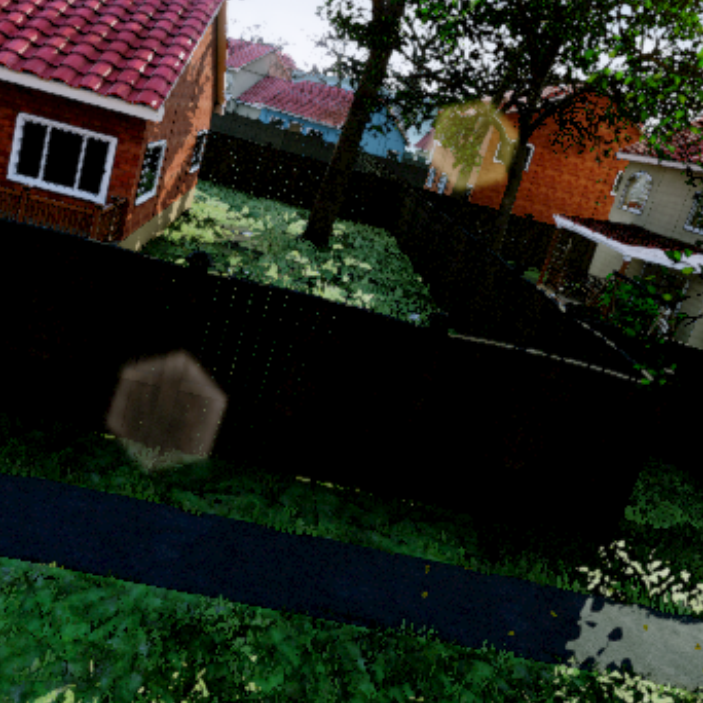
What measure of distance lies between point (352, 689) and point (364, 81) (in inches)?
766

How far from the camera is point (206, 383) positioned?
8321 mm

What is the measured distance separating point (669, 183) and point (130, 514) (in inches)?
931

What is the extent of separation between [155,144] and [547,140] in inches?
1039

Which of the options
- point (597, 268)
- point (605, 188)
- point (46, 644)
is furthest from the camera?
point (605, 188)

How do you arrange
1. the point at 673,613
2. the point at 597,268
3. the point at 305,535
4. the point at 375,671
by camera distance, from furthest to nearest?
1. the point at 597,268
2. the point at 673,613
3. the point at 305,535
4. the point at 375,671

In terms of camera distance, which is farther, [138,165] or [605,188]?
[605,188]

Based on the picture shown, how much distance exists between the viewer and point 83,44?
12.8m

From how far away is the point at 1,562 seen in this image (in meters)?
6.30

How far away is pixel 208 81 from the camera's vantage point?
19299 mm

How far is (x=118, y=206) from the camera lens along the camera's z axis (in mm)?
13040

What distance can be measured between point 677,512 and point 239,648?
7.66 m

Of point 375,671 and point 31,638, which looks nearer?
point 31,638

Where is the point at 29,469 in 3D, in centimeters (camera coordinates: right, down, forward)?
(-359, 125, 753)

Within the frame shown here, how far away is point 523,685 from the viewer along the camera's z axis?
271 inches

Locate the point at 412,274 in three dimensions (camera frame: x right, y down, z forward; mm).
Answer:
(2081, -2839, 22711)

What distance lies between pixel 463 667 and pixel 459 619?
0.61 meters

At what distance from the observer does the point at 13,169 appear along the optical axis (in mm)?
13081

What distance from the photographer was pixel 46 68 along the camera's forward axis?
12.1 metres

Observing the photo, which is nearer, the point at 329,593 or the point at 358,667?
the point at 358,667

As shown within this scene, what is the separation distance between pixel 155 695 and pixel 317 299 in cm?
425

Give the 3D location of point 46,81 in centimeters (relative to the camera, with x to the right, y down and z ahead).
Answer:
(-589, -525, 1194)

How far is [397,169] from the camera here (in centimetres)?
5258
